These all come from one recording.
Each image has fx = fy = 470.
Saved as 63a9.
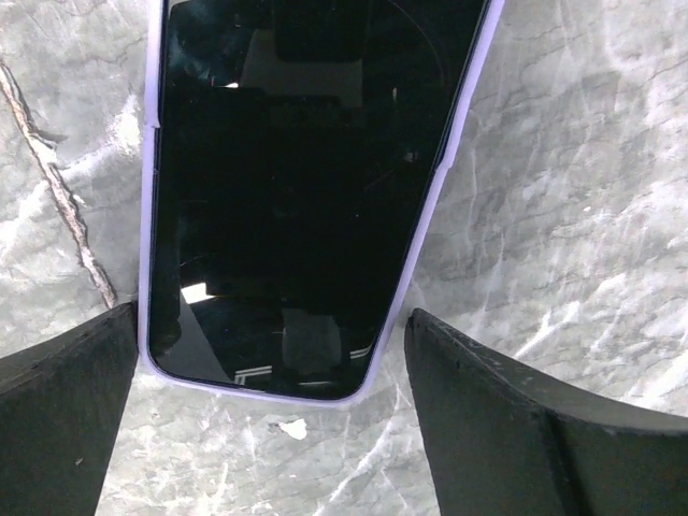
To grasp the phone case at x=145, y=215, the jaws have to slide left.
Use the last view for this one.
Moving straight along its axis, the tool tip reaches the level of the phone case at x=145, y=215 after 1 centimetre.
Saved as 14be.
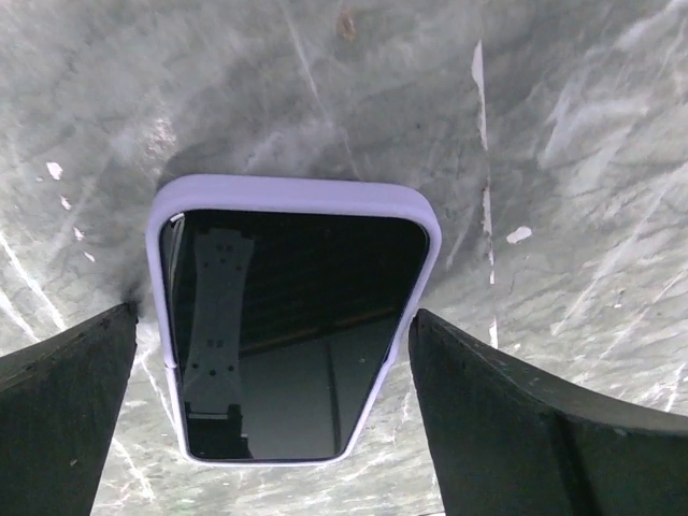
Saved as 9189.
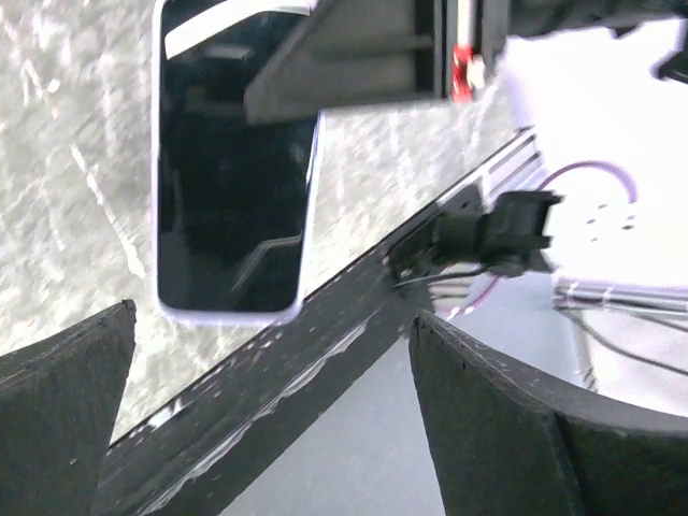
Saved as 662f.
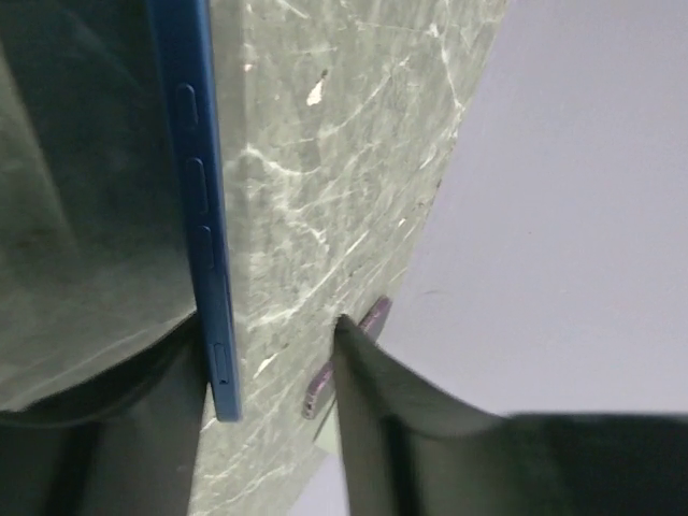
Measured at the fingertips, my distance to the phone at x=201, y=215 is 6 centimetres.
